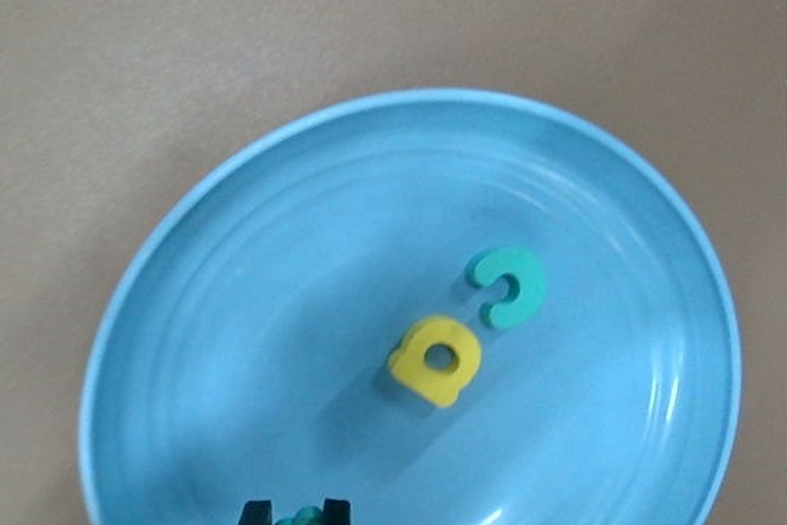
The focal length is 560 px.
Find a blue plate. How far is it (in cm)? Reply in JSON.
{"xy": [561, 489], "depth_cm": 19.9}
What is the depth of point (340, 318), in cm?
17.4
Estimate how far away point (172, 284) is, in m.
0.156
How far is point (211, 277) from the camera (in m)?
0.163
